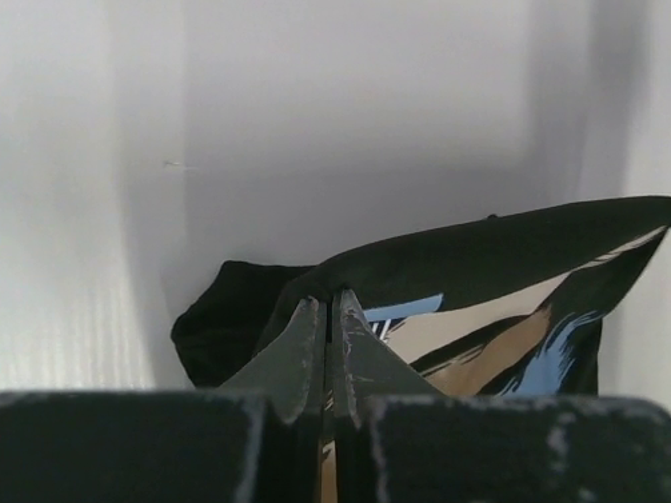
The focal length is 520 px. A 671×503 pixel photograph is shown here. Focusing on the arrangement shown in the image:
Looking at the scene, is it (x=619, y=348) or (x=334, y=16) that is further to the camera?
(x=619, y=348)

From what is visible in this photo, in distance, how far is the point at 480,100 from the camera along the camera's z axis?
285 mm

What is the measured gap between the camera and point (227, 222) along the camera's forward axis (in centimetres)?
22.5

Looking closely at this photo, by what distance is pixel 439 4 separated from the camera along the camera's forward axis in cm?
26.5

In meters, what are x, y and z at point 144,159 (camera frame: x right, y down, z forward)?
(-0.077, -0.038, 0.207)

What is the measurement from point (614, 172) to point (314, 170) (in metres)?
0.228

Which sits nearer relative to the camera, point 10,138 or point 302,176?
point 10,138

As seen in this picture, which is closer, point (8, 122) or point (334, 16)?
point (8, 122)

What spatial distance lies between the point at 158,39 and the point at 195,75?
0.064ft

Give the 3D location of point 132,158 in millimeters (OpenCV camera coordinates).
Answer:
(-81, -38, 205)

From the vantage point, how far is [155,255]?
21.4 centimetres

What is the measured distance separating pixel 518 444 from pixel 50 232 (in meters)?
0.205

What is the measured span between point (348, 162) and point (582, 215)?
11.2cm

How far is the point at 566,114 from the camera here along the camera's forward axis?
320mm

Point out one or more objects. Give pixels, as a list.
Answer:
- cloth (506, 302)

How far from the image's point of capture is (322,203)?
0.244m

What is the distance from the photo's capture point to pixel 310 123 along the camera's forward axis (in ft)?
0.782

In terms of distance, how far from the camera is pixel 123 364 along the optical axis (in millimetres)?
214
